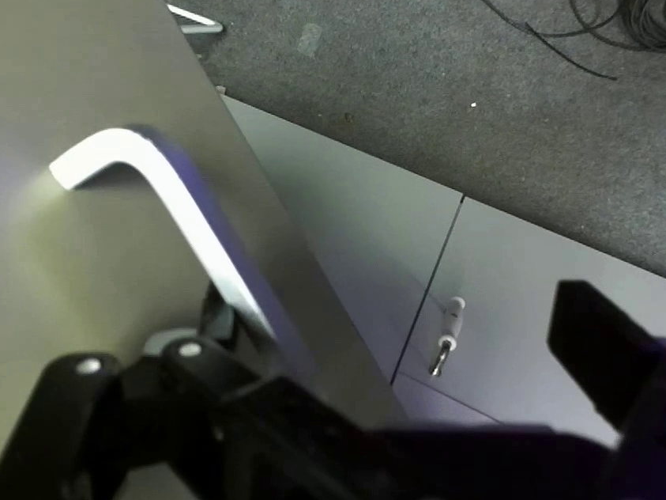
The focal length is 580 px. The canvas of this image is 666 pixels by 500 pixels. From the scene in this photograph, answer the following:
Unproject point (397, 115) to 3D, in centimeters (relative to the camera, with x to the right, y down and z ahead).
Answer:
(14.6, -31.1, 135.4)

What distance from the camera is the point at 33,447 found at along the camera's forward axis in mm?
84

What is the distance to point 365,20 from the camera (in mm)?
1309

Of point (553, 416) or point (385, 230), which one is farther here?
point (385, 230)

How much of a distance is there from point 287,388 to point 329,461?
0.72 inches

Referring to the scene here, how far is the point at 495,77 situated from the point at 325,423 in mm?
1294

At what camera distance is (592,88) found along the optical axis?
4.030ft

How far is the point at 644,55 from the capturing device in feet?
3.893

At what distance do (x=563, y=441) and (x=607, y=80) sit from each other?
128.2 cm

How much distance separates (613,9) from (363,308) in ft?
2.881

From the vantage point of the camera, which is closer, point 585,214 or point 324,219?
point 324,219

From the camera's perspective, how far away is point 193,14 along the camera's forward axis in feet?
4.586

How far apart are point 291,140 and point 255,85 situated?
1.085ft

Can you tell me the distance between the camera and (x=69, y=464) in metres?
0.082

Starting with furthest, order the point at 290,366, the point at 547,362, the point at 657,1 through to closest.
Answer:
the point at 657,1
the point at 547,362
the point at 290,366

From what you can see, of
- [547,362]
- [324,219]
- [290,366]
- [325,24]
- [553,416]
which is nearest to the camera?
[290,366]

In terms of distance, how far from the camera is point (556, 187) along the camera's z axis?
130.7cm

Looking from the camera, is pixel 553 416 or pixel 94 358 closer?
pixel 94 358

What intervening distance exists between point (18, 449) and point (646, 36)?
134.0 centimetres

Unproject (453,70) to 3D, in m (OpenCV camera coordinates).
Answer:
(0.258, -0.391, 1.292)

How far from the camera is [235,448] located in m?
0.094

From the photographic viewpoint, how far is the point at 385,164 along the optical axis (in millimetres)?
1241

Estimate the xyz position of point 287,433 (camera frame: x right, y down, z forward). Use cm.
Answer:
(-0.7, 2.7, 8.6)
